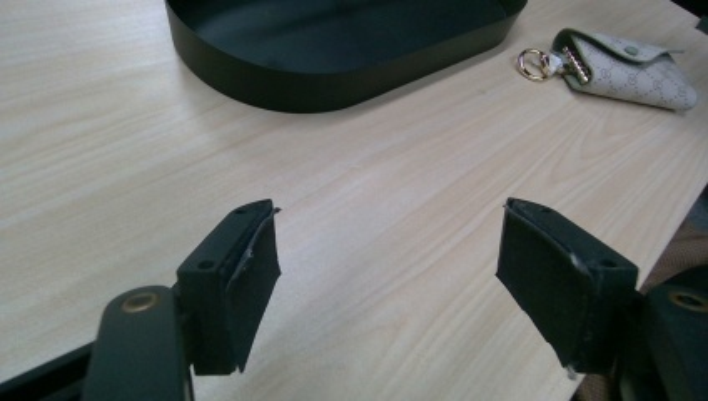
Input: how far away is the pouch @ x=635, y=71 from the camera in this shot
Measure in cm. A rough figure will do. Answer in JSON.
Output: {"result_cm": 28}
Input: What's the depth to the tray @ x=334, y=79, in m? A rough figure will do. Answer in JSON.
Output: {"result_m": 0.20}
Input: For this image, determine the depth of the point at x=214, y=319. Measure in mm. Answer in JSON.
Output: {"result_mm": 69}
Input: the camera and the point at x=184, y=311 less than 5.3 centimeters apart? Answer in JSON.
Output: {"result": false}
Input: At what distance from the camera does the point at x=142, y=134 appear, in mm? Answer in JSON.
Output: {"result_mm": 182}
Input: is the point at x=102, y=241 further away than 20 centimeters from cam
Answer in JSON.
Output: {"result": false}
